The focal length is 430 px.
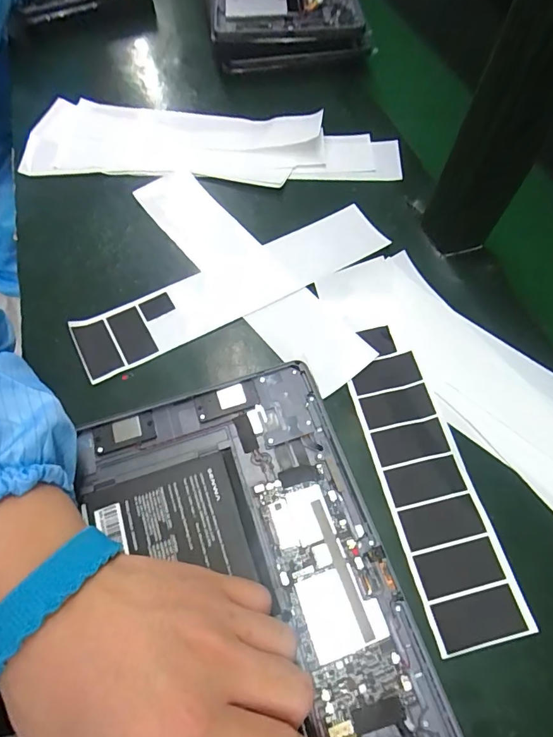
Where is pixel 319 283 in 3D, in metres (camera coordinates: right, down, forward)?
(0.036, -0.070, 0.354)

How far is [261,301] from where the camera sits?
35.0 centimetres

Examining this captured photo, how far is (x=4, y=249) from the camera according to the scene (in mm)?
716

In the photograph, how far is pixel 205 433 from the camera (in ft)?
0.890

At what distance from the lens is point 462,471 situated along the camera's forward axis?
0.922 feet

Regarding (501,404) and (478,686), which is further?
(501,404)

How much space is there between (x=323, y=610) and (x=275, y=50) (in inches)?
21.63

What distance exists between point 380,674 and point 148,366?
24.1 cm

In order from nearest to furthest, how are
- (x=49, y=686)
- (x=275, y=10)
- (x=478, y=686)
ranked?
(x=49, y=686), (x=478, y=686), (x=275, y=10)

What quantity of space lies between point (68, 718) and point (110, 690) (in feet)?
0.052

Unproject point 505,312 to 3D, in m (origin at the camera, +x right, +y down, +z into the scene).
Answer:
(0.228, -0.055, 0.422)

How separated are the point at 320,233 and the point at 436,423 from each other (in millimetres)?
192

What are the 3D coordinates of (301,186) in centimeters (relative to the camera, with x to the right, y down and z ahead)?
(2.5, -17.6, 41.8)

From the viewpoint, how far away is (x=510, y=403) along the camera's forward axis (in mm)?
303

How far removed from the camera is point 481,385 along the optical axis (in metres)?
0.310

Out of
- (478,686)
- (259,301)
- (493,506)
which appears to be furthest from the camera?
(259,301)

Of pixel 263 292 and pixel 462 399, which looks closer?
pixel 462 399

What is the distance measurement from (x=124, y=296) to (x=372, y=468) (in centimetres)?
23.9

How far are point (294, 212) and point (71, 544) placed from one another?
0.318 metres

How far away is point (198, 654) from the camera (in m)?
0.168

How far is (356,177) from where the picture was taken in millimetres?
424

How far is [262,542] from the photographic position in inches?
9.49

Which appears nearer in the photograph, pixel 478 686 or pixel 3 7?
pixel 478 686
